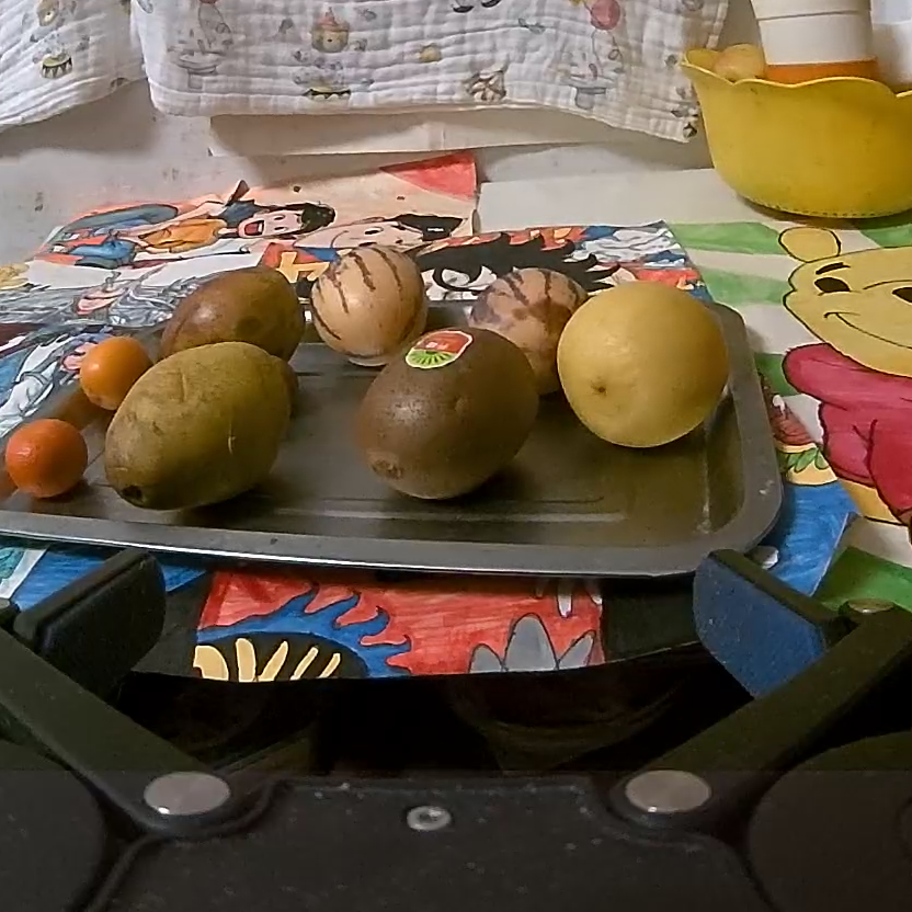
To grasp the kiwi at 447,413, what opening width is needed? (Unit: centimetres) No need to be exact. 6
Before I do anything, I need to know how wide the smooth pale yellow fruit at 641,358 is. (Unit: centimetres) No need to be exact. 6
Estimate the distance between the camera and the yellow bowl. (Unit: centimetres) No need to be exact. 43
